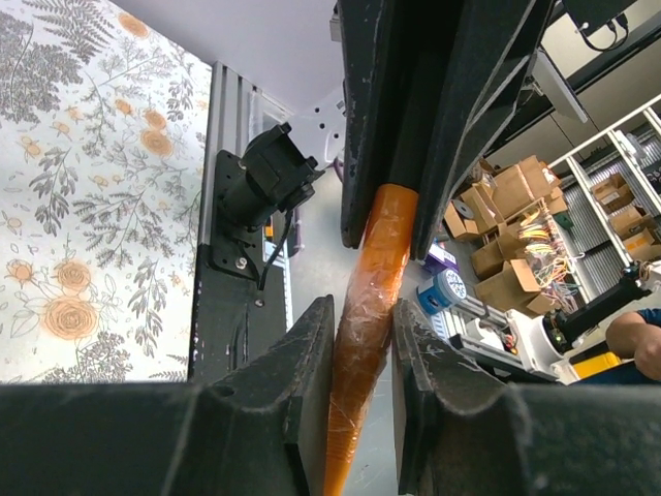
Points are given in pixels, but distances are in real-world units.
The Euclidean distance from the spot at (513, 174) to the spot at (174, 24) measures 353.1 cm.
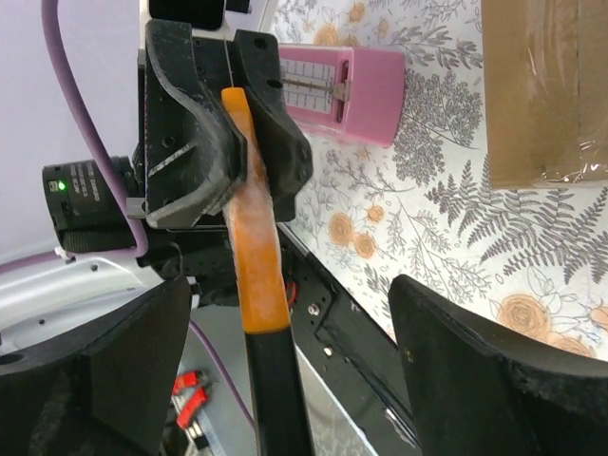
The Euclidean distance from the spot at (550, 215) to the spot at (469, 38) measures 16.6 cm.
